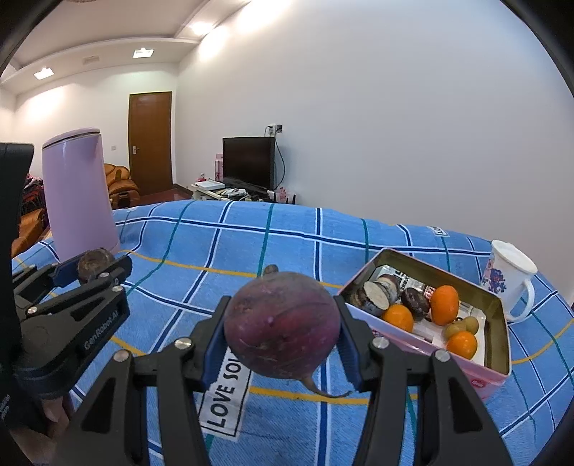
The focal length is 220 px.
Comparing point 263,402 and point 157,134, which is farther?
point 157,134

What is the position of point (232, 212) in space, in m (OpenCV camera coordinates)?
(-0.081, -0.056, 0.362)

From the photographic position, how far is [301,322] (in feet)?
0.245

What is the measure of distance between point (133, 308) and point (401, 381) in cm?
26.3

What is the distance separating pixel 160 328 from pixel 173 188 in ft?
15.383

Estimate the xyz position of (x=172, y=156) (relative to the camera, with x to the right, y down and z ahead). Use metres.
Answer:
(-2.244, -1.844, 3.892)

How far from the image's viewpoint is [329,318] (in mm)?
82

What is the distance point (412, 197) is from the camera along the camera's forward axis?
1.088 meters

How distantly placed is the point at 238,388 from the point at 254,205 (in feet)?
0.956

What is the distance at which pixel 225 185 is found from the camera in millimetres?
2231

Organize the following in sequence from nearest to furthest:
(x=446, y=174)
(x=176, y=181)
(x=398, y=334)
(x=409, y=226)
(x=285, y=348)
(x=285, y=348)
(x=398, y=334)
(x=409, y=226)
(x=446, y=174)
(x=176, y=181)

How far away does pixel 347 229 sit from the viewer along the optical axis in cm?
33.3

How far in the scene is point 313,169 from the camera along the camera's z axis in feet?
5.133

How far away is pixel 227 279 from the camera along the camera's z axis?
0.286 m

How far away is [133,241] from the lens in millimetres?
347

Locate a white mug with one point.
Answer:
(509, 276)

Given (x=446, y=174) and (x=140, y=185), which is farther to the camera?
(x=140, y=185)

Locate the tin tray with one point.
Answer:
(502,323)

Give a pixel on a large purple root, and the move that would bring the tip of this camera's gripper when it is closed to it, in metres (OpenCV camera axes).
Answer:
(282,324), offset (0.000, -0.009, -0.056)

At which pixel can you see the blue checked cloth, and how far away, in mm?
(251,244), 327 mm

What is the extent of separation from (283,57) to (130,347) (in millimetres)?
2134
